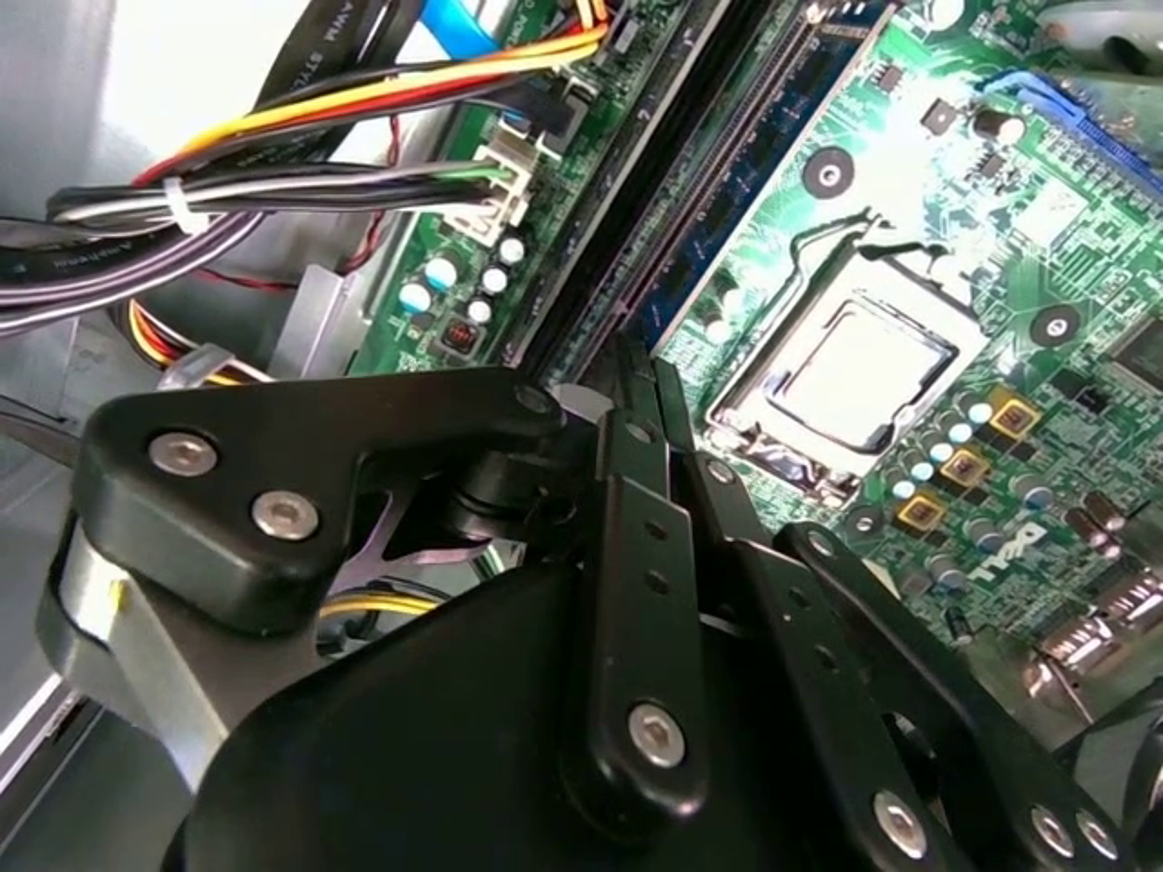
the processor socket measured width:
6.6 centimeters
